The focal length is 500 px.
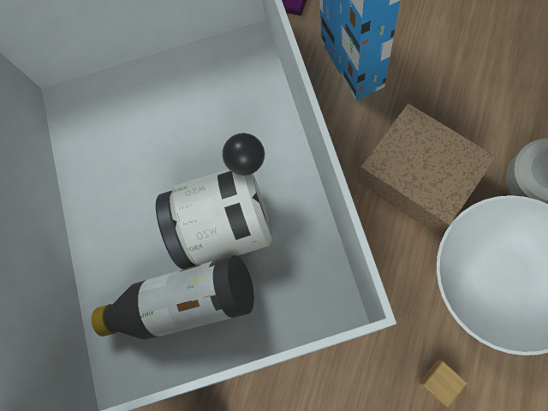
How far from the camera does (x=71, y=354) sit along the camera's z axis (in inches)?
19.72

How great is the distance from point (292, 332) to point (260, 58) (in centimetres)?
32.4

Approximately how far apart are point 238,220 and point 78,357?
218mm

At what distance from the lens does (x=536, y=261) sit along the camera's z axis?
50.0cm

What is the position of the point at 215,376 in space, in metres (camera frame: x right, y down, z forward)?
(-0.041, 0.119, 0.350)

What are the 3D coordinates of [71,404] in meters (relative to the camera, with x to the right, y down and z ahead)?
(-0.187, 0.184, 0.473)

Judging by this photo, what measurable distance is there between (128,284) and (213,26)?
1.045ft

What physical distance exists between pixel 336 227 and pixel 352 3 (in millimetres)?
225

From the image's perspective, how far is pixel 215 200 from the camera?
470 mm

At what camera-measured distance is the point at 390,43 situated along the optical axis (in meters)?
0.492

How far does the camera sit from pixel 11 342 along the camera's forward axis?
0.417 metres

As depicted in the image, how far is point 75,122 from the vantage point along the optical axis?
0.612 meters

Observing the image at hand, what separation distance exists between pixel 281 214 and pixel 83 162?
0.242 m

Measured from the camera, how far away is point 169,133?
593 millimetres

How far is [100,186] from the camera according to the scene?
58.5 centimetres

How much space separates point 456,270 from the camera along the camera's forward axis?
50.2 cm

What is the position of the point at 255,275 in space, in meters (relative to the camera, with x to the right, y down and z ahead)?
(-0.019, 0.075, 0.535)
